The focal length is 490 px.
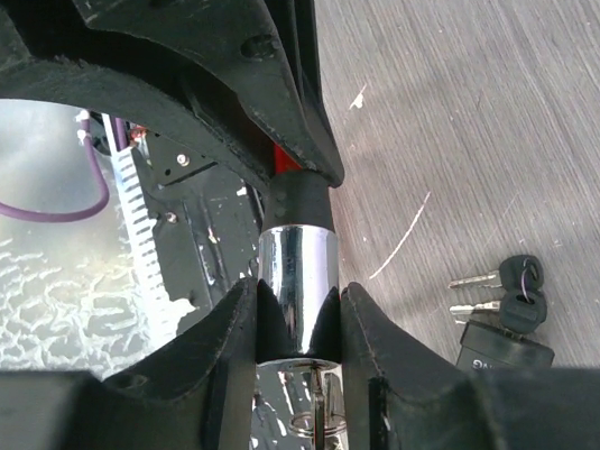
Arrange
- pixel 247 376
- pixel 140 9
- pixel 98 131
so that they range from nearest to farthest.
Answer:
pixel 140 9 < pixel 247 376 < pixel 98 131

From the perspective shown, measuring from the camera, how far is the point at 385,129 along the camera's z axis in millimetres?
385

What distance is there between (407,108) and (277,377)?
0.238 metres

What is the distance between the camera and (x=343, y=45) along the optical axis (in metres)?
0.409

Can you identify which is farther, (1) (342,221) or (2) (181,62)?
(1) (342,221)

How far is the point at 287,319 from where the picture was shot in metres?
0.131

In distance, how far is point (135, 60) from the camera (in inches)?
4.09

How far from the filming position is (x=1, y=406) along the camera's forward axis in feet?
0.107

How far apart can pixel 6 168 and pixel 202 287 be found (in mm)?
283

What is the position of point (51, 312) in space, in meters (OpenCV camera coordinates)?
(-0.246, 0.086, 0.479)

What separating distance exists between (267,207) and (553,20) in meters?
0.311

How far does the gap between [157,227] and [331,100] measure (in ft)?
0.632

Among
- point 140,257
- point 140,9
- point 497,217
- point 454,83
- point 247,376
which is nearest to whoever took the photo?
point 140,9

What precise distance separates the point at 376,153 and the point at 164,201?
0.197 metres

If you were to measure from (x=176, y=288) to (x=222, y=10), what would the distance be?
36.4 centimetres

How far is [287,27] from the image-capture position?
140 mm

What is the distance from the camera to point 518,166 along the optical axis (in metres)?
0.346

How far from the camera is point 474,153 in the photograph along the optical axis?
358 millimetres

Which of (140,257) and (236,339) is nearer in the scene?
(236,339)

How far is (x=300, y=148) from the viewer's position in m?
0.148

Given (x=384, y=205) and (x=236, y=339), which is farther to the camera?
(x=384, y=205)

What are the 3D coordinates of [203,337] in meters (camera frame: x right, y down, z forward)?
(-0.019, 0.022, 0.096)

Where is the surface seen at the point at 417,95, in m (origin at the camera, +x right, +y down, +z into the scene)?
(0.092, -0.101, 0.379)
